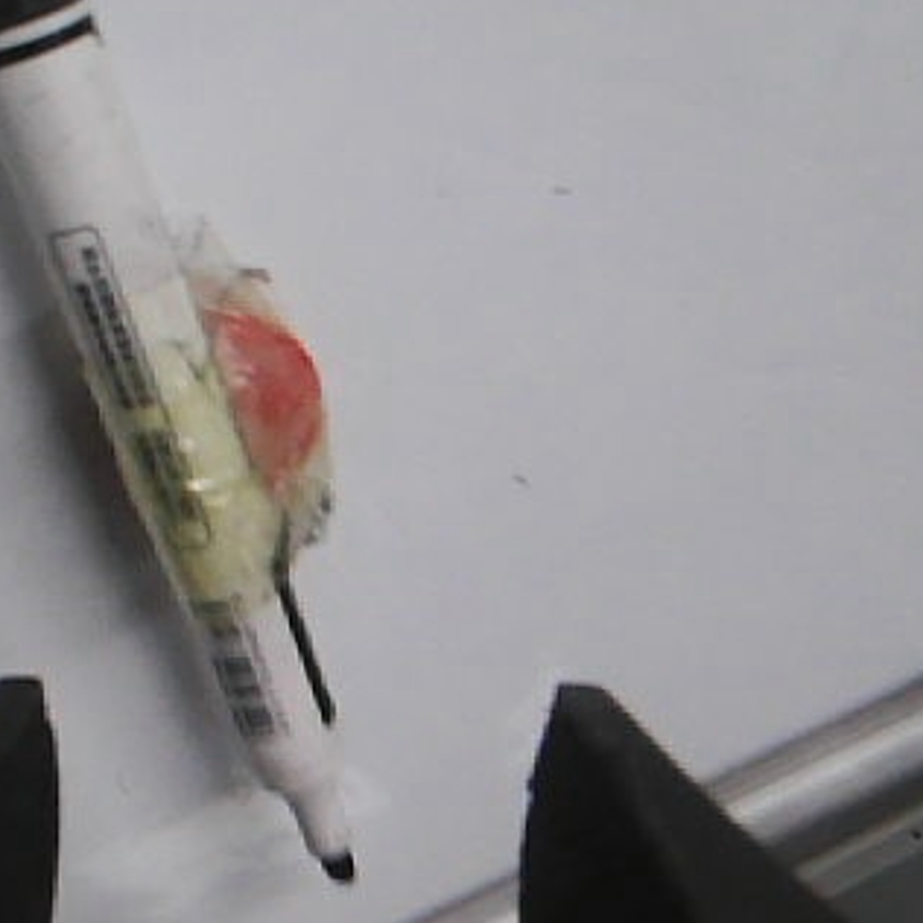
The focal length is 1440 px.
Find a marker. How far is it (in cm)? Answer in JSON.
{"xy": [42, 83], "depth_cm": 16.0}
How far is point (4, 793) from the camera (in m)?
0.093
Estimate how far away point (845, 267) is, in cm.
24.0
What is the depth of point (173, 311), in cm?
17.3
